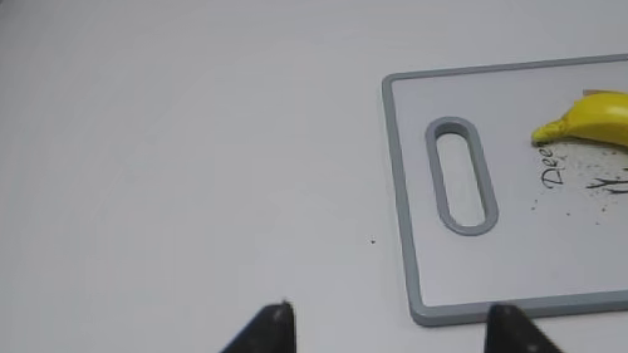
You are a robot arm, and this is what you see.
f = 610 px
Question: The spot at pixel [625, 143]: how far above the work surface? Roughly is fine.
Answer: About 15 millimetres.

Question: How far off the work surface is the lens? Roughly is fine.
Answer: About 338 millimetres.

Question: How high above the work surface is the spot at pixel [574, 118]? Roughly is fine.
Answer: About 27 millimetres.

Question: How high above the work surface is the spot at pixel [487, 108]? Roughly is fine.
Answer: About 0 millimetres.

